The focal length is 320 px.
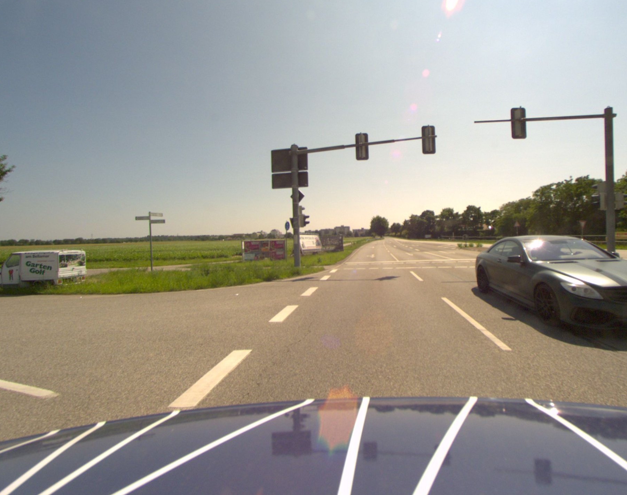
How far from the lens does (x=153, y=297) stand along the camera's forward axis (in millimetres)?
11360

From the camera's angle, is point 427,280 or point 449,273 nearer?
point 427,280

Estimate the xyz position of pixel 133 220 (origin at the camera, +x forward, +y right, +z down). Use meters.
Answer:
(18.62, -9.22, -1.49)

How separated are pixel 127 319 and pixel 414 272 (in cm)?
1031

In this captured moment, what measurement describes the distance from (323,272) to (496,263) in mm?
10031

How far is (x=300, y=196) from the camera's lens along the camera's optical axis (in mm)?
16735

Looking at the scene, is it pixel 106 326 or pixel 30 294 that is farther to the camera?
pixel 30 294

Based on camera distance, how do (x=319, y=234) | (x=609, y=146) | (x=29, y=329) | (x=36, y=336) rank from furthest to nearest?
(x=319, y=234), (x=609, y=146), (x=29, y=329), (x=36, y=336)

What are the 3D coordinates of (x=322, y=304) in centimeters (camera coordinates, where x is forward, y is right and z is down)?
(819, 31, 145)

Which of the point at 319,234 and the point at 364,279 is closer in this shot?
the point at 364,279

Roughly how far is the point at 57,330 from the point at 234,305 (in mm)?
3424

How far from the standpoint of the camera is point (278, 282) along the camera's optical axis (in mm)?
13120

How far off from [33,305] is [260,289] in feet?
21.3

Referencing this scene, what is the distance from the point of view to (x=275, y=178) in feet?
57.1

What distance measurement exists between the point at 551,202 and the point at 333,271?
7583cm

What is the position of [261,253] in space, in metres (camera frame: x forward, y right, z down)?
(25.63, -3.70, 0.43)

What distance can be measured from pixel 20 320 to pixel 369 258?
18.8 m

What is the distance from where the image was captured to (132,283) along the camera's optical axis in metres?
14.5

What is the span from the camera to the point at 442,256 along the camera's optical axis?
2173 cm

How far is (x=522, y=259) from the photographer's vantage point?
727 centimetres

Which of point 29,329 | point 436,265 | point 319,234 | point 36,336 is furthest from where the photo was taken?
point 319,234

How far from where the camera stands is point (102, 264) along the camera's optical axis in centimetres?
3316

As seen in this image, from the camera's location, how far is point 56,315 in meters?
9.20
